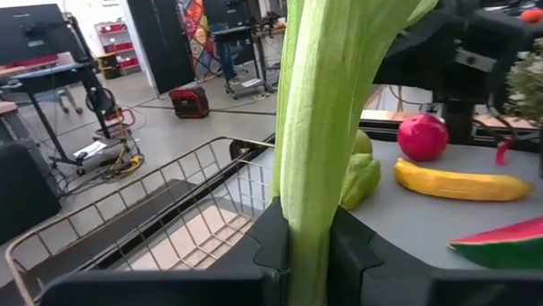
[INFO] the spot at pixel [119, 164] range from camera: 2.85 m
[INFO] the spot at pixel [61, 205] range from camera: 2.39 m
[INFO] the spot at pixel [160, 129] range from camera: 3.68 m
